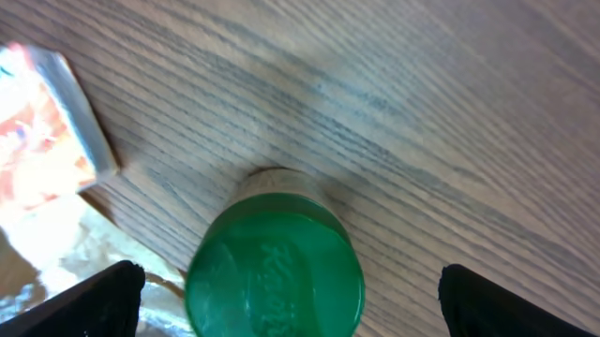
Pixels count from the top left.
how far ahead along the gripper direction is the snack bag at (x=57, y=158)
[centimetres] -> 6.7 centimetres
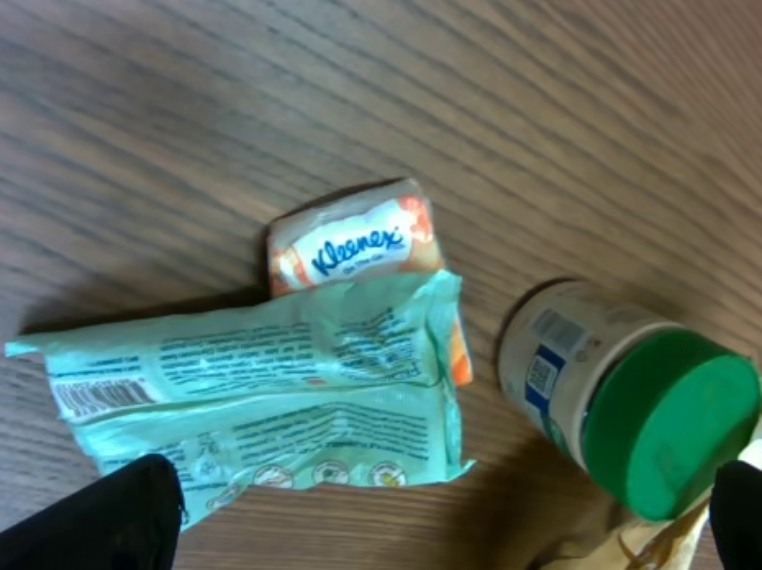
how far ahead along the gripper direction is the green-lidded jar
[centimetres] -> 7.0 centimetres
